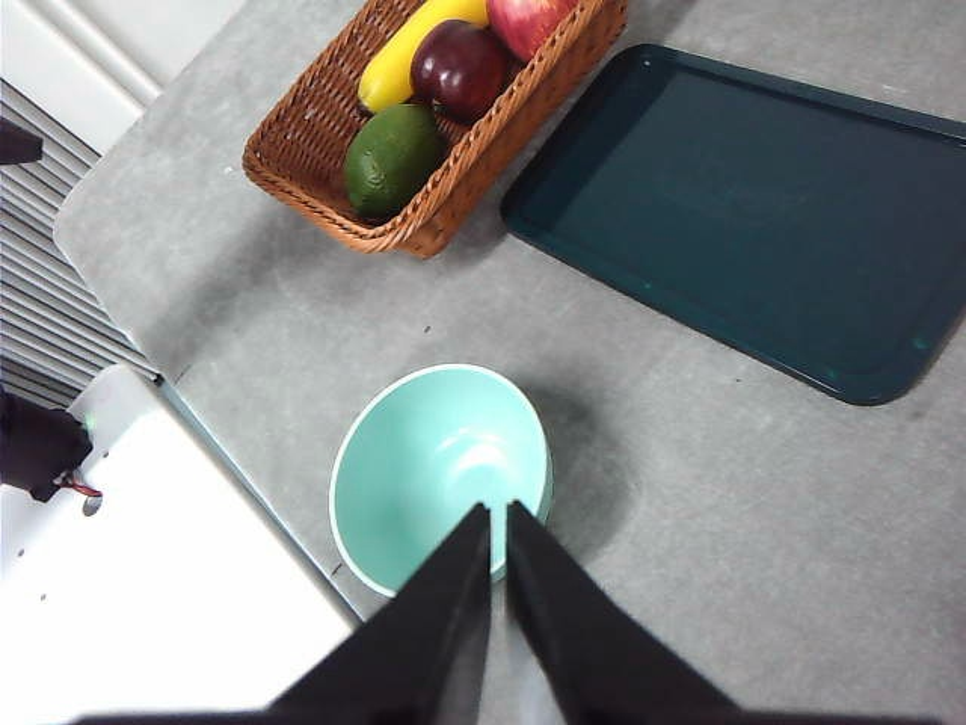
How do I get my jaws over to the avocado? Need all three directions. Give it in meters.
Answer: Left by 0.070 m, then up by 0.032 m, then forward by 0.378 m
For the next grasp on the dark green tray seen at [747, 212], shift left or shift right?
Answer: Right
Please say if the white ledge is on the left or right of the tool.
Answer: Left
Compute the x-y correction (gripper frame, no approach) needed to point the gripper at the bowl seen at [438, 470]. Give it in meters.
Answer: Left by 0.033 m, then down by 0.130 m
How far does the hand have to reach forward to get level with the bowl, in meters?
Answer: 0.240 m
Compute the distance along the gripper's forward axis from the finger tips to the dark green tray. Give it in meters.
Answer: 0.289 m
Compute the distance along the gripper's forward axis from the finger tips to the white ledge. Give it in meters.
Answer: 0.263 m
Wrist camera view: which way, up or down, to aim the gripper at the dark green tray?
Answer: Up
